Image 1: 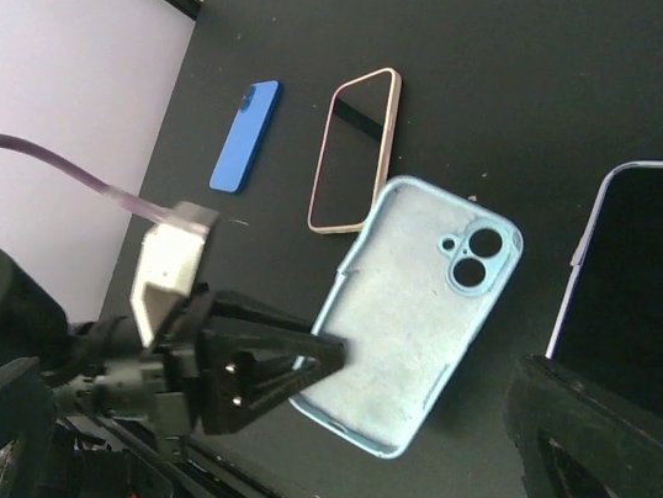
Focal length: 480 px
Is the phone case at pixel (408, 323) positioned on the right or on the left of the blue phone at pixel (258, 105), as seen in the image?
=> right
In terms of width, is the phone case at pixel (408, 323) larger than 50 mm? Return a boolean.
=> True
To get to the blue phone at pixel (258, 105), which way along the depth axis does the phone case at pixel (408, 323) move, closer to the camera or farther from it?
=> farther
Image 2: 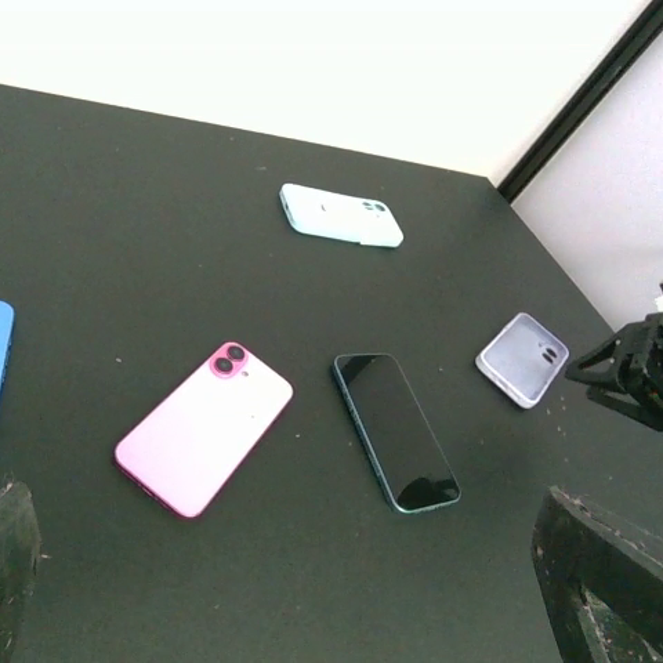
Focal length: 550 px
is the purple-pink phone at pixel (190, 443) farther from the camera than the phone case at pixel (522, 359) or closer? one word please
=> closer
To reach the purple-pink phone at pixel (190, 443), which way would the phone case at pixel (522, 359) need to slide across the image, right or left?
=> left
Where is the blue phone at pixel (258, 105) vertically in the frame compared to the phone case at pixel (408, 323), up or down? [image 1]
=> up
